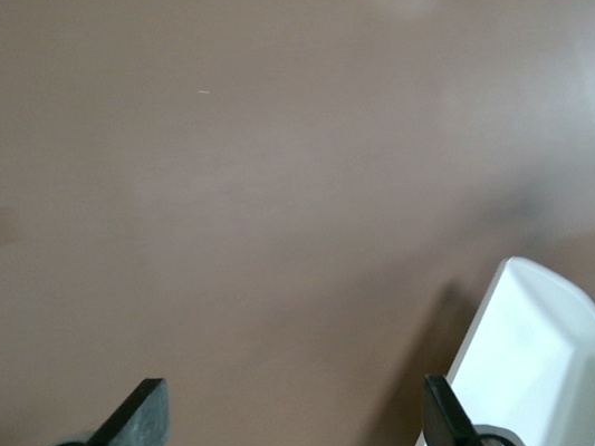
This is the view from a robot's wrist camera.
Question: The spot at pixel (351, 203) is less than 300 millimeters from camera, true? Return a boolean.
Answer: false

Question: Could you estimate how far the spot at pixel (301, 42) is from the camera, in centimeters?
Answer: 50.2

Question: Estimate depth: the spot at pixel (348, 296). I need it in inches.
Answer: 19.3

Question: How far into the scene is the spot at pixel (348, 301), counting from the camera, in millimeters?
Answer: 490

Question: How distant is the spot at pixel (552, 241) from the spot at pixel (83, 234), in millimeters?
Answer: 679

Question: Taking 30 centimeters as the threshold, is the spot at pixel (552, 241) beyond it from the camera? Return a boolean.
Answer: true

